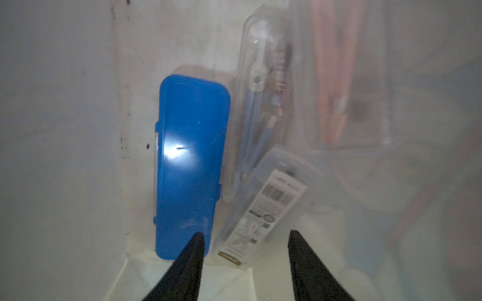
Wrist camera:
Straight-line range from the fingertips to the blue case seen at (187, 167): 6.7 centimeters.
